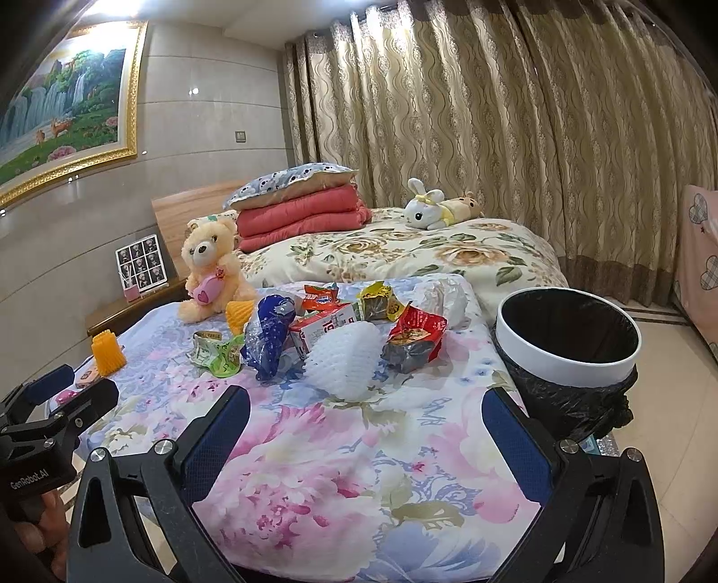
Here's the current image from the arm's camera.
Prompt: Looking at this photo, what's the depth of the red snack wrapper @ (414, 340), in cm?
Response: 28.3 cm

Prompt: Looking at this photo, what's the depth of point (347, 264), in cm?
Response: 74.3 cm

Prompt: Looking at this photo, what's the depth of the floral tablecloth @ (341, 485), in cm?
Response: 17.1 cm

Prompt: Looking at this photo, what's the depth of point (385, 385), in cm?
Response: 27.4 cm

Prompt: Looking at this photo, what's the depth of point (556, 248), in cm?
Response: 132.1 cm

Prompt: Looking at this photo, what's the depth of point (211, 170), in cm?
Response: 137.4 cm

